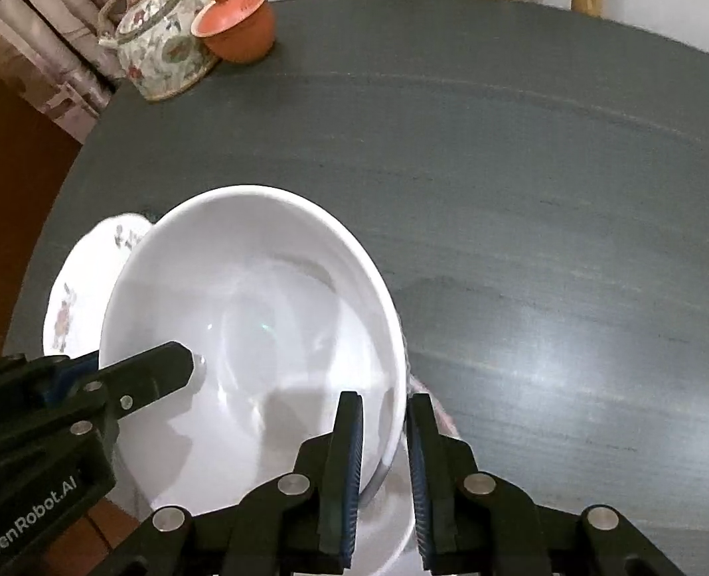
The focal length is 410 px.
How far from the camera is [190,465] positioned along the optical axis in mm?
147

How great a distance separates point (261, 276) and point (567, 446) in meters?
0.199

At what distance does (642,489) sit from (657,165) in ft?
0.779

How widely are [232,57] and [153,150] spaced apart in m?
0.128

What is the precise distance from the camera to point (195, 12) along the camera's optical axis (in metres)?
0.349

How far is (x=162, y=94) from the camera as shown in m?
0.401

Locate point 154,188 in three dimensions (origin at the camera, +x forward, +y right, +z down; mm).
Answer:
(363, -199, -99)

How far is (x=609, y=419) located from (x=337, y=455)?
0.203 meters

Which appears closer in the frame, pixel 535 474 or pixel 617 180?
pixel 535 474

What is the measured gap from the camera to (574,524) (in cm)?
6.3

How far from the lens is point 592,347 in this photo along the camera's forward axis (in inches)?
8.73

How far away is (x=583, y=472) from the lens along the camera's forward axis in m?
0.200

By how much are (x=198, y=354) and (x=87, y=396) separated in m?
0.058

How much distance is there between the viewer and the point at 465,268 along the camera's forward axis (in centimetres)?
25.9

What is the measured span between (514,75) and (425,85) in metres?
0.078

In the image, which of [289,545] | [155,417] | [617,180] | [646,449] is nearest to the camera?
[289,545]

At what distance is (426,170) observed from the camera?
28.9cm

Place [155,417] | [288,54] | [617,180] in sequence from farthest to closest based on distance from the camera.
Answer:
[288,54] > [617,180] > [155,417]

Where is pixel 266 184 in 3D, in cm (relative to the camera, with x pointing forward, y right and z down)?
(32.3, -7.3, -8.5)

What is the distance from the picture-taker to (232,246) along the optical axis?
14.3 cm

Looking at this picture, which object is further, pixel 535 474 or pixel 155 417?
pixel 535 474

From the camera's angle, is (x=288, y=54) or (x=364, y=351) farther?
(x=288, y=54)

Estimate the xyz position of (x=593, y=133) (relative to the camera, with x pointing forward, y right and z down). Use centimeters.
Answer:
(26.4, 18.5, -12.4)
